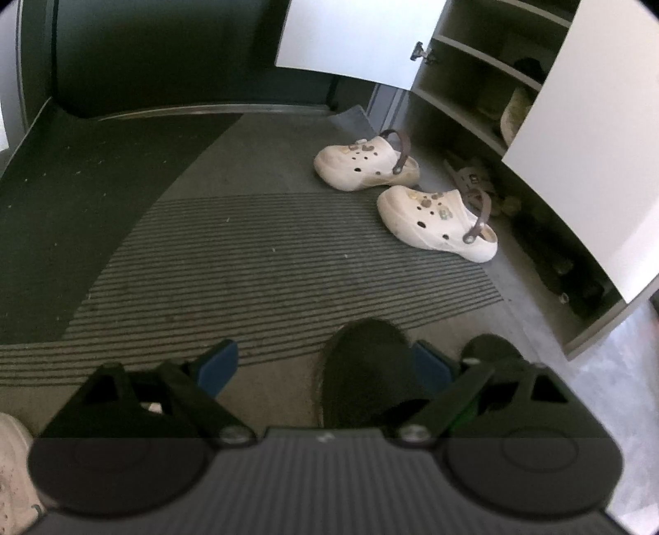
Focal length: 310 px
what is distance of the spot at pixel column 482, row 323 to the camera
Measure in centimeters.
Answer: 45.5 cm
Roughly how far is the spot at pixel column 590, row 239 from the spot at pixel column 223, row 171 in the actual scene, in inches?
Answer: 27.3 in
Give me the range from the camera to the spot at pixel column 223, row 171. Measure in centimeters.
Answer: 52.2 cm
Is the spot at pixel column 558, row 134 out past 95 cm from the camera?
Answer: nope
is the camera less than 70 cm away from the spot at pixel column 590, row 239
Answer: yep
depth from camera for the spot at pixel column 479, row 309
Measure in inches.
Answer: 18.6 in
